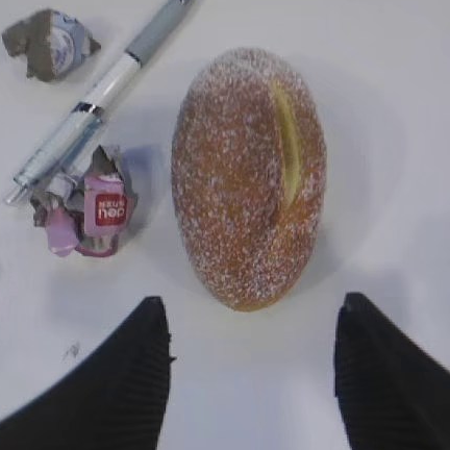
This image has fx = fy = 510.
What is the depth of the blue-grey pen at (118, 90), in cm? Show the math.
True span ~ 12.7 cm
Edges: (23, 200), (187, 12)
Span in pixels = sqrt((187 - 23)**2 + (200 - 12)**2) = 249 px
Depth = focal length * true span / span in pixels = 510 * 12.7 / 249 = 26.0 cm
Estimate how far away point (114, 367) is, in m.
0.086
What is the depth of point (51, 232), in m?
0.226
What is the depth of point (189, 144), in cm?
18.9
